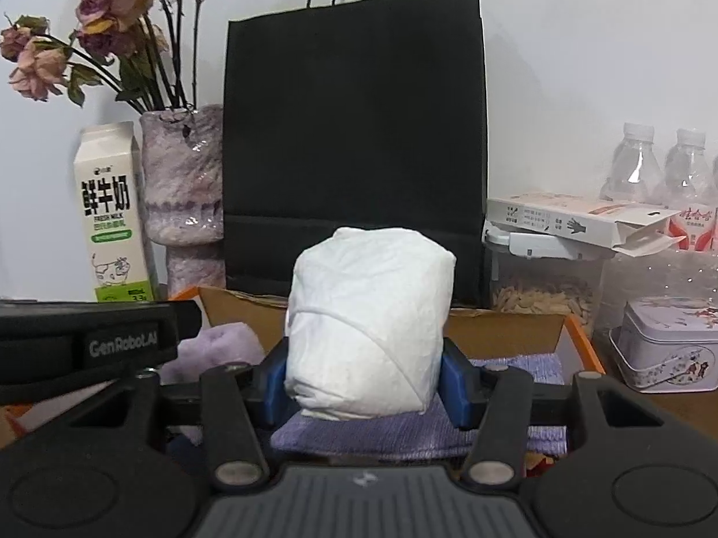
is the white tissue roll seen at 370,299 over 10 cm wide no
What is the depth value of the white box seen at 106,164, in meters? Its depth is about 0.408 m.
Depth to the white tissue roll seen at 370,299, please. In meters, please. The white tissue roll seen at 370,299 sits about 0.125 m away.
